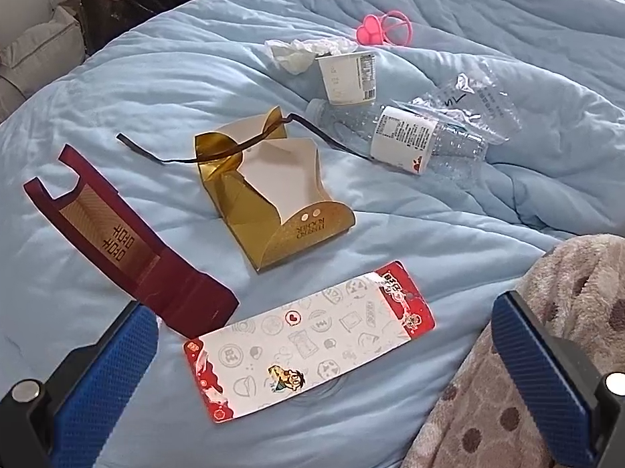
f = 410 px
Looking at the picture, what's the actual width of the bottle? Answer in metres. Answer in JSON.
Answer: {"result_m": 0.062}
How long is the bottle at its longest point? Answer in metres. Answer in JSON.
Answer: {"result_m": 0.221}
Which is further off, the light blue quilt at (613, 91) or the bottle? Answer in JSON.
Answer: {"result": "light blue quilt"}
